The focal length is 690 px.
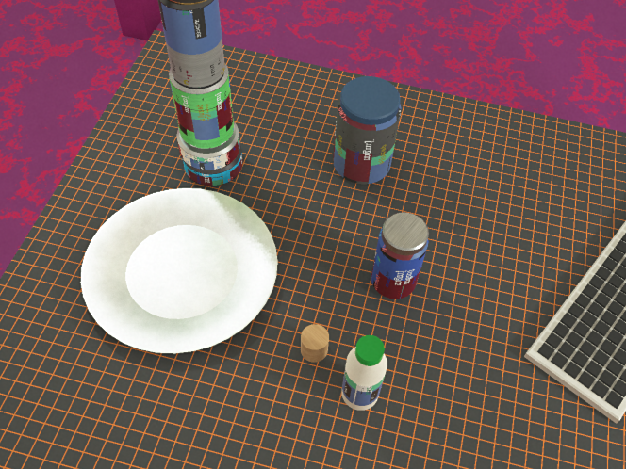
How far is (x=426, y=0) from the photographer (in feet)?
7.702

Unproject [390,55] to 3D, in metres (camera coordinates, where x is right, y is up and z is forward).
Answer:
(0.248, 0.571, 2.187)

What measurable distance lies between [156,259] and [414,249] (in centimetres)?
34.6

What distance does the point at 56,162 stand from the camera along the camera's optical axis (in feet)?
6.236

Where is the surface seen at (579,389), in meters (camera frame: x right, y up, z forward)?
(0.322, -0.187, 0.821)

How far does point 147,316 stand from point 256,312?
5.38 inches

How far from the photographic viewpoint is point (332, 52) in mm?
2185

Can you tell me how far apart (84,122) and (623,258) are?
1546mm

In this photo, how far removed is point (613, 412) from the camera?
2.642 ft

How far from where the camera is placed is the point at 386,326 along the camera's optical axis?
0.878m

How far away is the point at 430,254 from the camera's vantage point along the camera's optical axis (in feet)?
3.085

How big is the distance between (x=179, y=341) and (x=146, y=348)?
0.129 ft

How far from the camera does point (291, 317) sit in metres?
0.881

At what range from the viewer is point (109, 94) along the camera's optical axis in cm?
205.0

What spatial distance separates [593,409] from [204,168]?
59.1 cm

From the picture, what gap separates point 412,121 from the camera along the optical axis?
1079 mm

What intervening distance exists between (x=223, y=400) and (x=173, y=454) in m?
0.081

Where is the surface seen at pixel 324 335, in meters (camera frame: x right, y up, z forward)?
(0.014, -0.122, 0.829)
